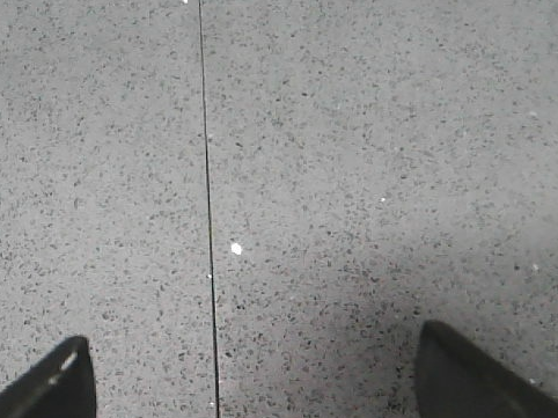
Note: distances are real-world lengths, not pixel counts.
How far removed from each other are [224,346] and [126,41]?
20.3 cm

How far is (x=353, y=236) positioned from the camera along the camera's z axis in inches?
12.04

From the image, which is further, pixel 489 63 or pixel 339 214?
pixel 489 63

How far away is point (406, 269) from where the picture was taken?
11.73 inches

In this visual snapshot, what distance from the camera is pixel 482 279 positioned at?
294 millimetres

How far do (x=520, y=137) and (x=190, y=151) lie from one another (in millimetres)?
183

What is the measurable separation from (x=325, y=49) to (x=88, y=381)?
0.285 meters

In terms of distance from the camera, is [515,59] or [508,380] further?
[515,59]

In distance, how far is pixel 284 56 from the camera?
0.350 m

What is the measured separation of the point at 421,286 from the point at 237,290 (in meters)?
0.094

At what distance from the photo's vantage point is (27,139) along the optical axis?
33.7 cm

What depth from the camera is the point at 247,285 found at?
0.980ft

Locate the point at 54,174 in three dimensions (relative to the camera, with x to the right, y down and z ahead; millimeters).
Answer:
(-131, -20, 328)

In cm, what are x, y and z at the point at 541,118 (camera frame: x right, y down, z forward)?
(14.4, -5.0, 32.6)

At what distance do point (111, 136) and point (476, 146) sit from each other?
8.20 inches

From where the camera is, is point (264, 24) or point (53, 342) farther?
point (264, 24)

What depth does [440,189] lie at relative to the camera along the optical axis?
1.027 ft

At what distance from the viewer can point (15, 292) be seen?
0.993ft

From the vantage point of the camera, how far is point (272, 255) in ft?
0.998

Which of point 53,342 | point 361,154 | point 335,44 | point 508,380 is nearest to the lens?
point 508,380

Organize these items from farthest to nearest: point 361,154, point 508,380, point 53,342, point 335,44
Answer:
point 335,44 > point 361,154 > point 53,342 > point 508,380

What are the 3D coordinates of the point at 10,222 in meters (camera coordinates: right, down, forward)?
(-0.152, 0.008, 0.318)

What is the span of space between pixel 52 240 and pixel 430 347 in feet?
0.843
